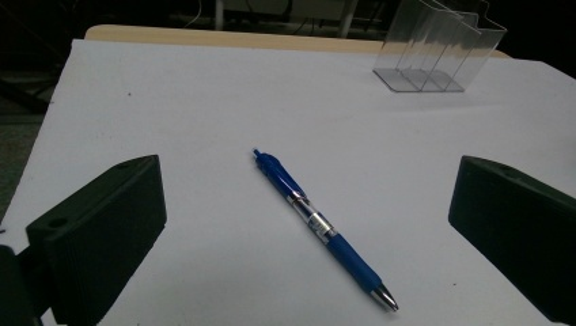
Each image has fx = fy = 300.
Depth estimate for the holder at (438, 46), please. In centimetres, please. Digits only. 36.7
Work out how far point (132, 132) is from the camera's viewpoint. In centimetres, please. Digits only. 23.7
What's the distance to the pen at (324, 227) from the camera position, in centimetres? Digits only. 19.8
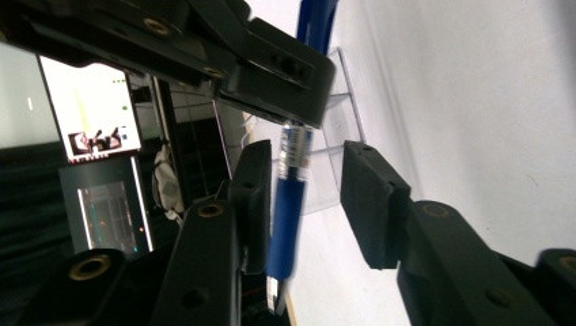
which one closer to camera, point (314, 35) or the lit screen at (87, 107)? point (314, 35)
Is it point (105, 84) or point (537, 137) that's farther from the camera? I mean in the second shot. point (105, 84)
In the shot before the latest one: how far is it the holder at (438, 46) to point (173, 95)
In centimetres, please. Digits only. 32.0
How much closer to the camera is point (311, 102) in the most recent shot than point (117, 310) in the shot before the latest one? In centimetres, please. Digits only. 4.4
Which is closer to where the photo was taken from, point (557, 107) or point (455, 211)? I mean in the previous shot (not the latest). point (455, 211)
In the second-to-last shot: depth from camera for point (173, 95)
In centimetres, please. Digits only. 28.0
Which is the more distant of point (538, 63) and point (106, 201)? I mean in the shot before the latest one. point (538, 63)
